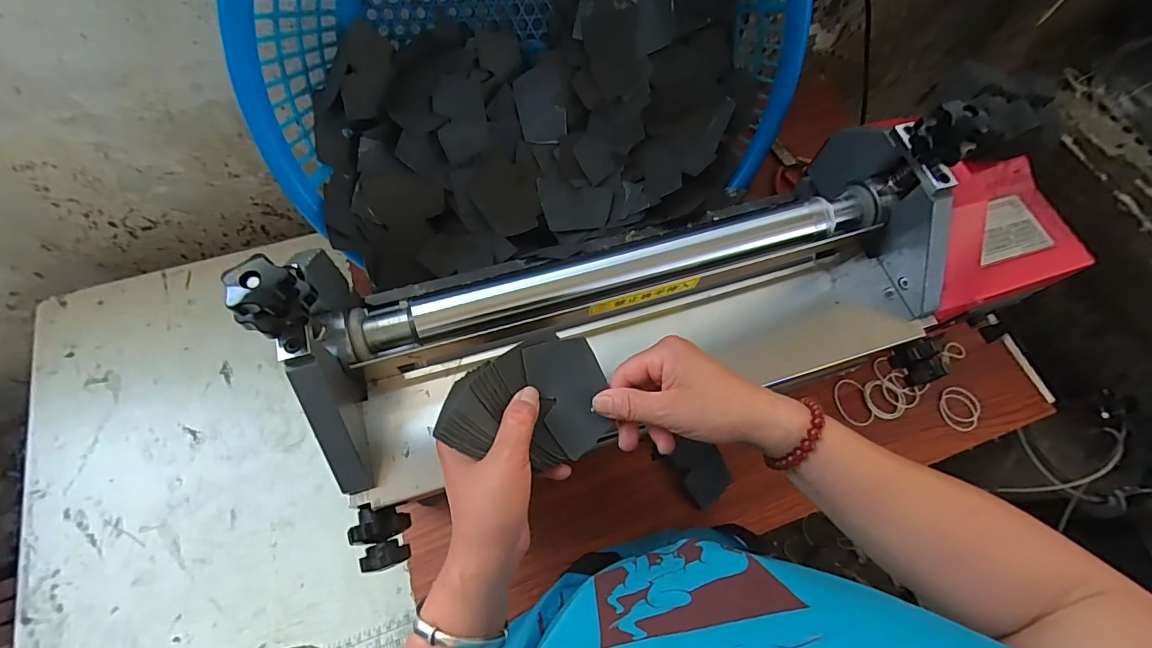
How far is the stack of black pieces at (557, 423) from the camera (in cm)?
34.3
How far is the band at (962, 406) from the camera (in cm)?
63.8
